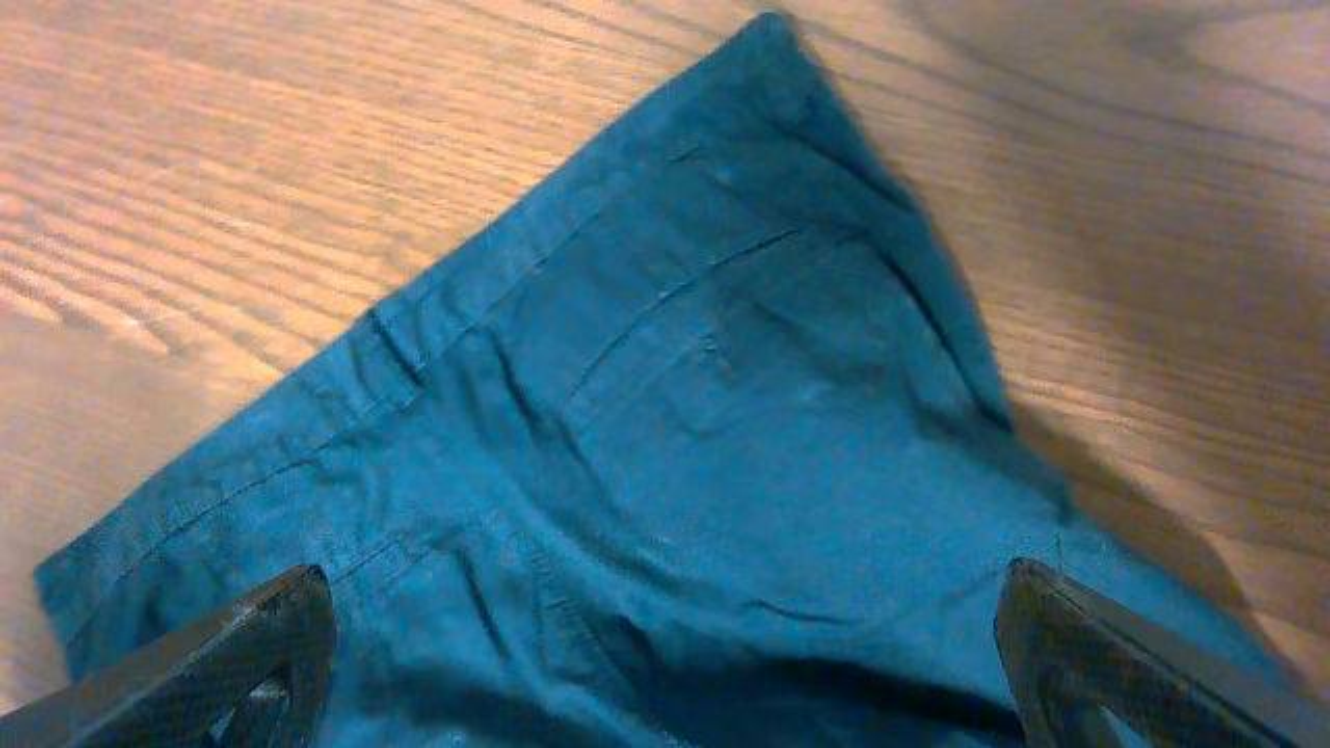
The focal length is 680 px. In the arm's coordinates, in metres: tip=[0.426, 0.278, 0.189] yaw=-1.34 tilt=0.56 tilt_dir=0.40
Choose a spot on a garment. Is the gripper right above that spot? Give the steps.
Garment: at (649, 476)
Spot straight below the gripper: (704, 517)
Offset right in the image: about -0.022 m
Offset up in the image: about 0.015 m
Image right, in the arm's axes = (cos(yaw), sin(yaw)) = (cos(-1.34), sin(-1.34)) = (0.229, -0.973)
Image up, in the arm's axes = (-sin(yaw), cos(yaw)) = (0.973, 0.229)
Move = offset right * image right + offset up * image up = -0.022 * (0.229, -0.973) + 0.015 * (0.973, 0.229) = (0.010, 0.025) m
Goal = tip + move = (0.426, 0.278) + (0.010, 0.025) = (0.436, 0.303) m
Length of the move = sqrt(0.010^2 + 0.025^2) = 0.027 m
Lined up (within 0.02 m)? 0.027 >= 0.02, so no
